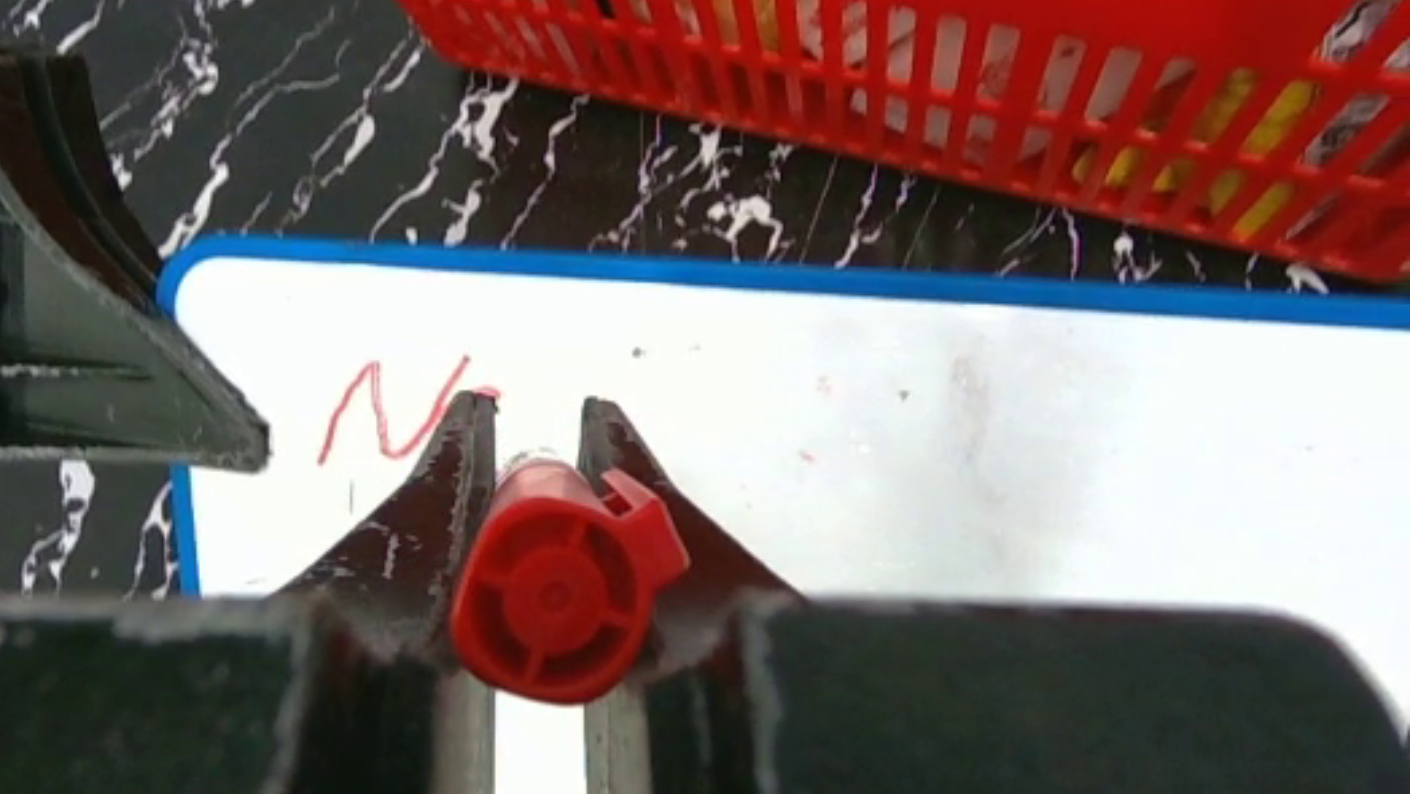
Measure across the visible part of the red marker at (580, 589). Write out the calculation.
True span ≈ 1.4 cm
Edge pixels: (476, 545), (649, 619)
Span in pixels = √((649 − 476)² + (619 − 545)²) = 188 px
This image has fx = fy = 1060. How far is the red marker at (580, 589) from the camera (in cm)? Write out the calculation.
Depth = focal length × true span ÷ span in pixels = 1060 × 1.4 ÷ 188 = 7.9 cm
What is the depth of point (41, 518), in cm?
42.8
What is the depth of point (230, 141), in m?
0.502
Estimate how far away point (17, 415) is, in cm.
27.3
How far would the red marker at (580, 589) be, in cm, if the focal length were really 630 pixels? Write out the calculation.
Depth = focal length × true span ÷ span in pixels = 630 × 1.4 ÷ 188 = 4.7 cm
